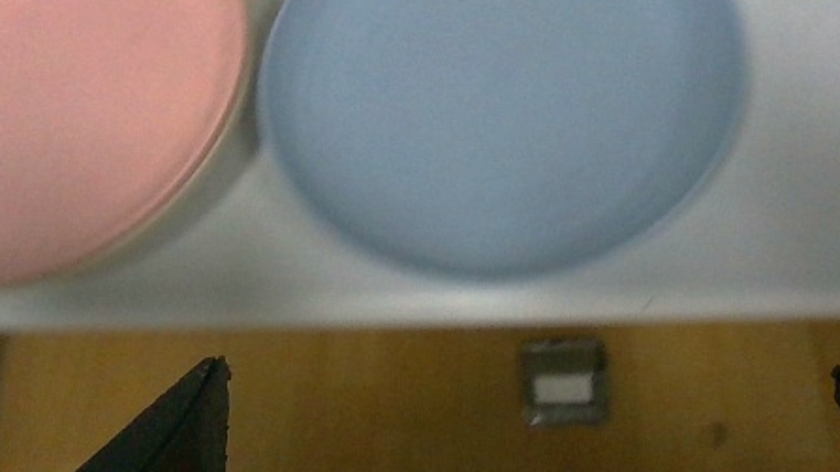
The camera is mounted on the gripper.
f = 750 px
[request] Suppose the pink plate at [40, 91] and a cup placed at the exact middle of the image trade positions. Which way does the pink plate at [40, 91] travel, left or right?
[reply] Right.
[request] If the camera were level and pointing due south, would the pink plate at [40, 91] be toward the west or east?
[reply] East.
